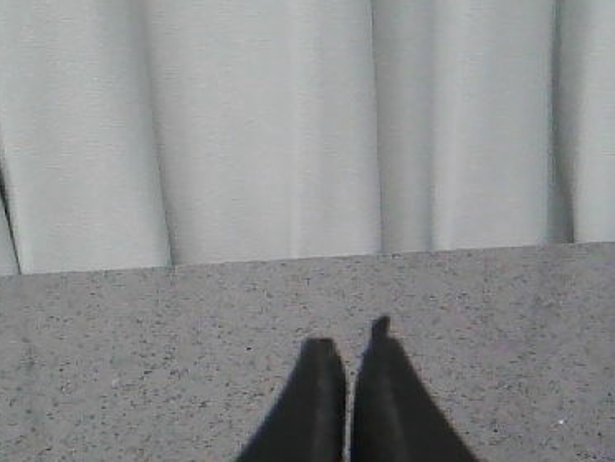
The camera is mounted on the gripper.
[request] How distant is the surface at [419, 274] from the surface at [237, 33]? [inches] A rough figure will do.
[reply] 9 in
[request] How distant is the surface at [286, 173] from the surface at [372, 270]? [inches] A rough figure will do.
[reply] 4 in
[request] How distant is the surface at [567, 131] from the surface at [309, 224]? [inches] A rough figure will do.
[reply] 8 in
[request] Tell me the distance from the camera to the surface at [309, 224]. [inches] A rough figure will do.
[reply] 24 in
